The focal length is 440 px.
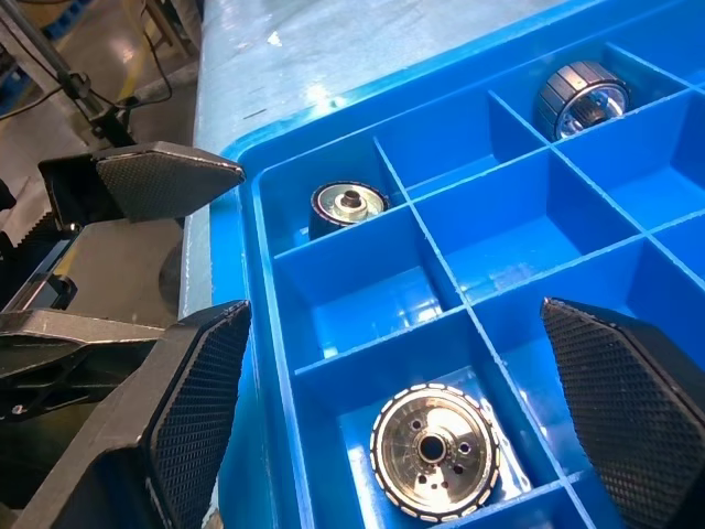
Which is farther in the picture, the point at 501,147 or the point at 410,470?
the point at 501,147

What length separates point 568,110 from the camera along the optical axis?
0.18 meters

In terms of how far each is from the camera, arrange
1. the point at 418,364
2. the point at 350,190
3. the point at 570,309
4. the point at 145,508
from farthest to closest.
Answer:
the point at 350,190, the point at 418,364, the point at 570,309, the point at 145,508

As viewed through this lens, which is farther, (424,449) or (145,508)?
(424,449)

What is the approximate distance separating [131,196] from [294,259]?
0.200 feet

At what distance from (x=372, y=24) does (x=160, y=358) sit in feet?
1.22

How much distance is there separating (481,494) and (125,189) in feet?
0.48

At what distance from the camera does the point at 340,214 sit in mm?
176

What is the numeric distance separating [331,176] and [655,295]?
0.13 metres

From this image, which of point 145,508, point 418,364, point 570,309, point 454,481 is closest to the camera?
point 145,508

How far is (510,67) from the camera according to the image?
183 millimetres

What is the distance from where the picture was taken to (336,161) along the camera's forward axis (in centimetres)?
19.3

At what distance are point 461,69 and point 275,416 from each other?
153mm

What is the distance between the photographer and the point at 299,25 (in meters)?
0.41

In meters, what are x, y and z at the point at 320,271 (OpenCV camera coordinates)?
(-0.009, 0.003, 0.170)

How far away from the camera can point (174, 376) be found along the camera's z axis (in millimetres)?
69

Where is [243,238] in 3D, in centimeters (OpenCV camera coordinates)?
(-3.6, -0.9, 15.5)

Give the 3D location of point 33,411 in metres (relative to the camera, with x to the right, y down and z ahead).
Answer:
(-0.080, 0.038, 0.112)

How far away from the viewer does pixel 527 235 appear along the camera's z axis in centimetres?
17.8

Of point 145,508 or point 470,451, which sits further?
point 470,451

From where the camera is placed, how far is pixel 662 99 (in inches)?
6.07

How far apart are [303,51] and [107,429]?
0.38 meters

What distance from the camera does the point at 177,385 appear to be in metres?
0.07
